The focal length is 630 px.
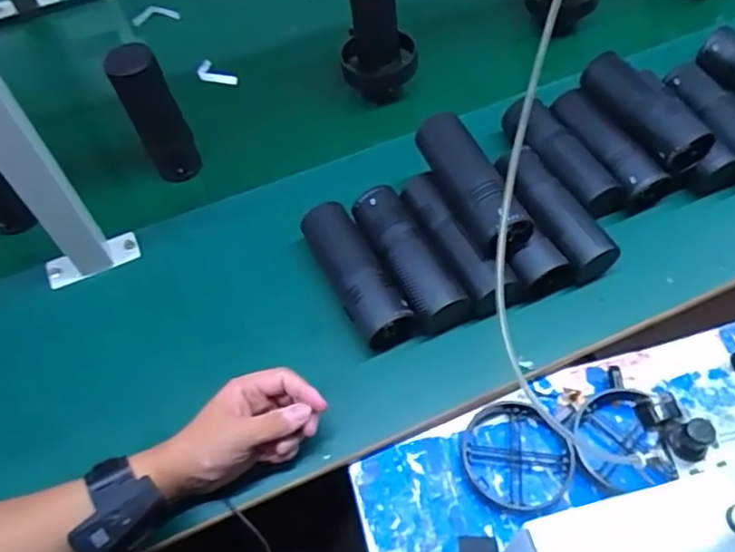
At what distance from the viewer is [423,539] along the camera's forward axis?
1.810ft

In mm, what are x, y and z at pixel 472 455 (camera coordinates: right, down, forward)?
(97, 166, 581)

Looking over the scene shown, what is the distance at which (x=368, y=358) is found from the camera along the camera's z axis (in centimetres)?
62.8

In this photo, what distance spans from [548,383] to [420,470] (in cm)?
16.0

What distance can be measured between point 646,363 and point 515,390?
14.4 cm

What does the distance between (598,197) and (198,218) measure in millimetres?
447

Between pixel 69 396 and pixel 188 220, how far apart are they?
0.779 ft

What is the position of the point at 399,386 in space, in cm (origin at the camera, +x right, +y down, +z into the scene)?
(3.1, 10.9, 61.7)

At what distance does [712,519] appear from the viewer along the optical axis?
0.41 m

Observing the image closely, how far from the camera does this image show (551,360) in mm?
634

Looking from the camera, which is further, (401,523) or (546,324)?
(546,324)

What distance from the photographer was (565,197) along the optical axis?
0.68 metres

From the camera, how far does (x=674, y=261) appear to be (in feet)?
2.27

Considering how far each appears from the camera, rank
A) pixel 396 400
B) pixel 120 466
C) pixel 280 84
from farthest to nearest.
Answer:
pixel 280 84 → pixel 396 400 → pixel 120 466

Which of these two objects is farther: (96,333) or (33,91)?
(33,91)

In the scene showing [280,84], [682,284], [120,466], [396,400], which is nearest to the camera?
[120,466]

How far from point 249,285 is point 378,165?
21.0 cm

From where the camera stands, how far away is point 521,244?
630 mm

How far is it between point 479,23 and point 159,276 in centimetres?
59.2

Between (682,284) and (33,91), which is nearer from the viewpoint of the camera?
(682,284)

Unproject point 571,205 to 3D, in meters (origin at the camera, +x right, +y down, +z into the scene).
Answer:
(0.219, -0.076, 0.677)

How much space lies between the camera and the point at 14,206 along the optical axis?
0.68 m

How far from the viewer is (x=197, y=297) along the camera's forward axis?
0.73m
